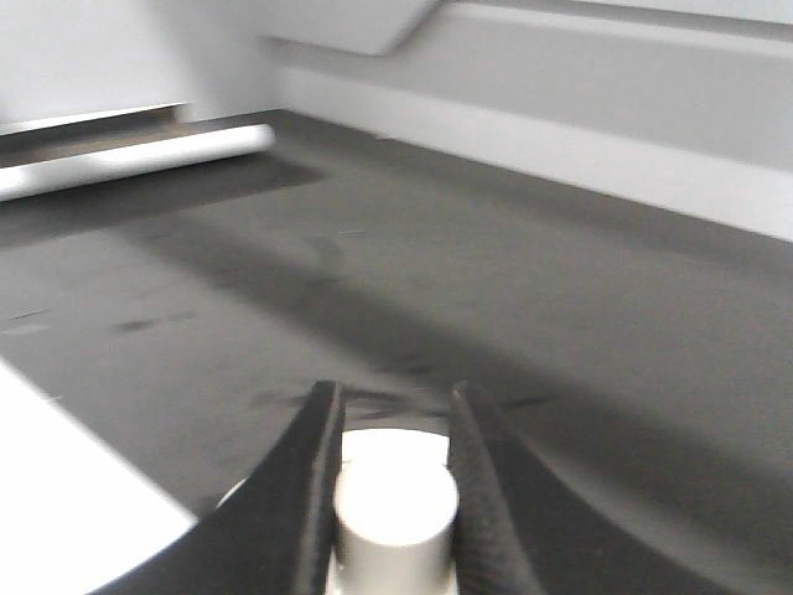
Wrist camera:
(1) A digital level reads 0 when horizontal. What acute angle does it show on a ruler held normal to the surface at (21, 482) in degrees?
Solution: 84
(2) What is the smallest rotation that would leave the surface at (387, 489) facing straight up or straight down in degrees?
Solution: 19
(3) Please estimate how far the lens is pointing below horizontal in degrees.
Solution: 29
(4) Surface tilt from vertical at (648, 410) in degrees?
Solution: 90
